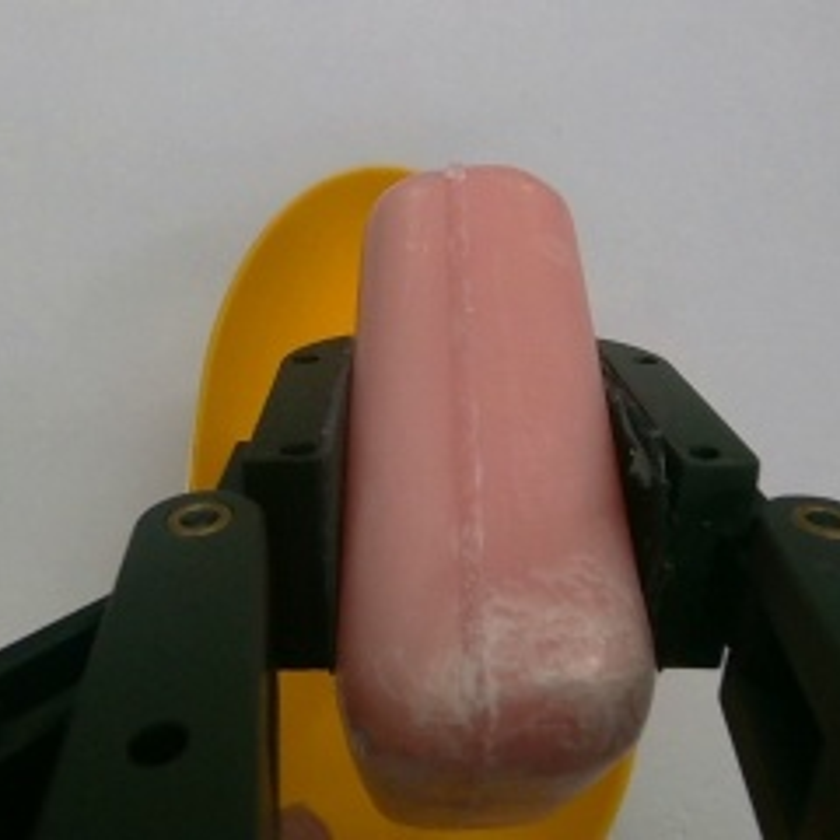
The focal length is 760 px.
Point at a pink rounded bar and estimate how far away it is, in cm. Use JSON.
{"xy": [488, 673], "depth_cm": 7.3}
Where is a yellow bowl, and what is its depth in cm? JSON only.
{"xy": [292, 288], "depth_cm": 14.7}
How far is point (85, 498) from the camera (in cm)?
17.4
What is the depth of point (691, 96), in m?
0.231
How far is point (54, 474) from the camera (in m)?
0.176
